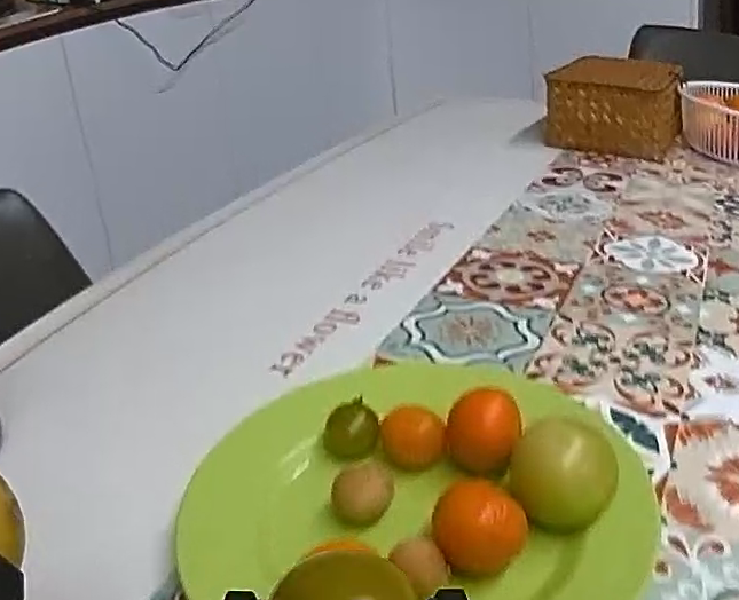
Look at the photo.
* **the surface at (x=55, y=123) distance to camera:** 1089 millimeters
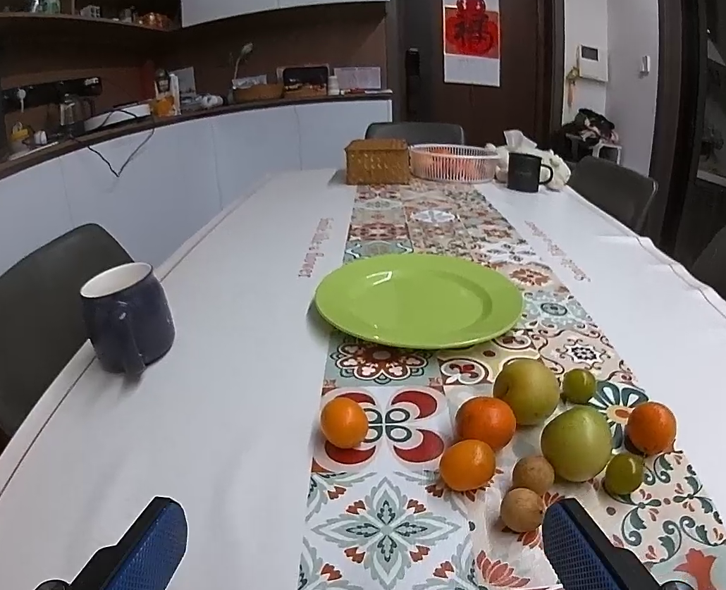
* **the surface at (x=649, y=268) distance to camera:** 606 millimeters
